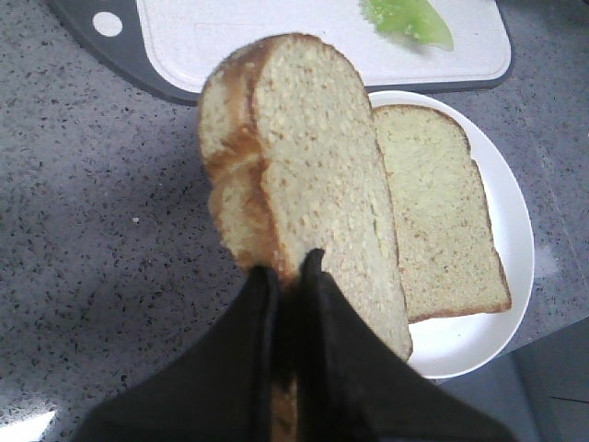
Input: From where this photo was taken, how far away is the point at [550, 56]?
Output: 16.4 inches
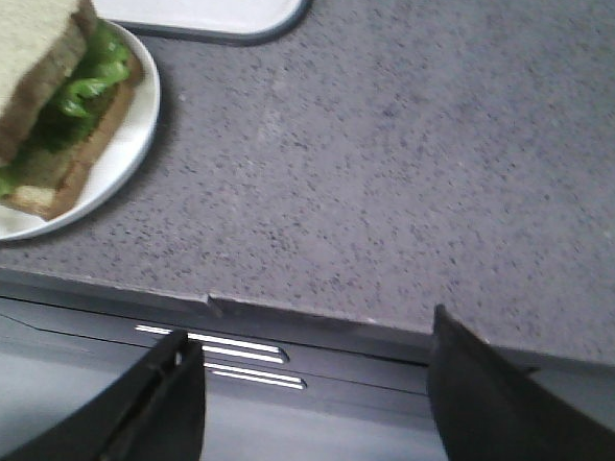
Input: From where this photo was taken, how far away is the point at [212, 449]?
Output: 39.6 inches
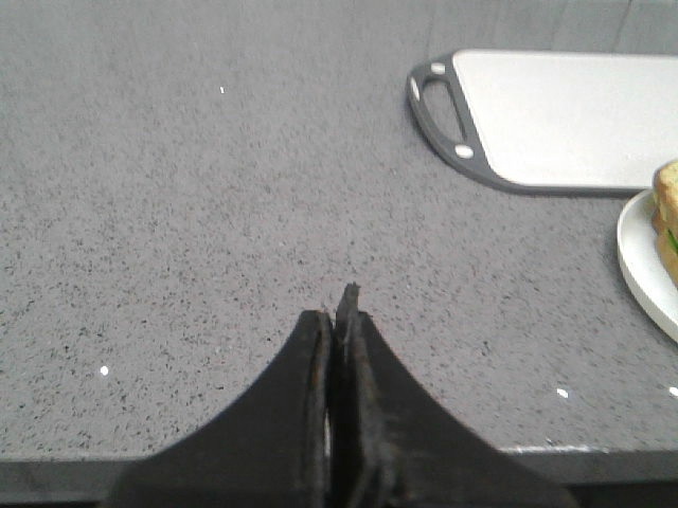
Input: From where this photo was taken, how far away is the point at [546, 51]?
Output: 23.9 inches
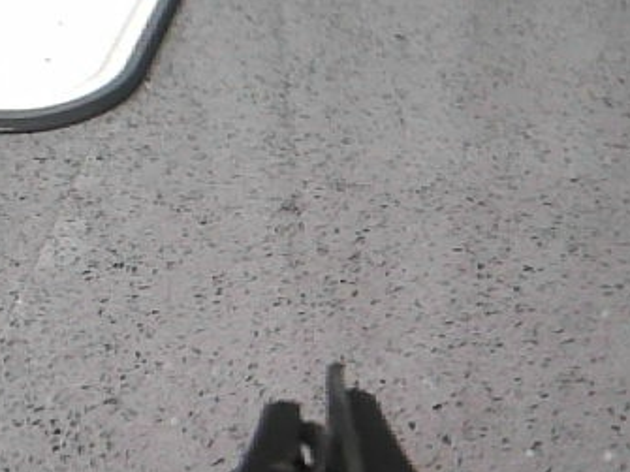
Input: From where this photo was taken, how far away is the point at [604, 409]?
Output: 10.1 inches
